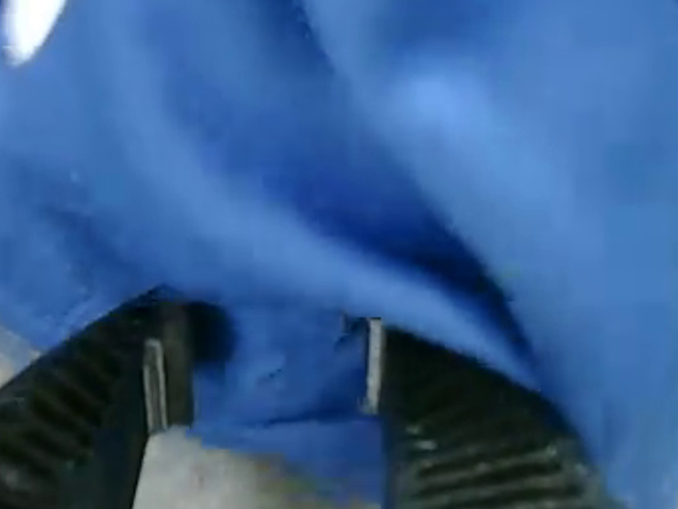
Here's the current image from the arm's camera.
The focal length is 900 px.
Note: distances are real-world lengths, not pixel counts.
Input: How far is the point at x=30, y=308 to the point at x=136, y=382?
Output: ~3.1 cm
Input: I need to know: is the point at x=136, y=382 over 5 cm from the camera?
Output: Yes
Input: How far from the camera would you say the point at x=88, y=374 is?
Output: ~10.6 cm
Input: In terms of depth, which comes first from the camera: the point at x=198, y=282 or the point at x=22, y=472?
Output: The point at x=22, y=472
